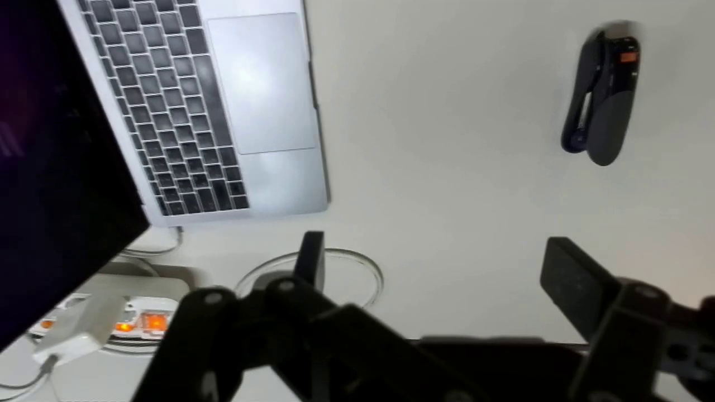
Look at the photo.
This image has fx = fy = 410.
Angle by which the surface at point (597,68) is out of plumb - 10 degrees
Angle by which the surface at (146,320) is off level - 10 degrees
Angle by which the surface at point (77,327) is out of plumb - 2 degrees
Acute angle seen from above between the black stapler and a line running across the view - 86 degrees
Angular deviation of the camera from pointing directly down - 33 degrees
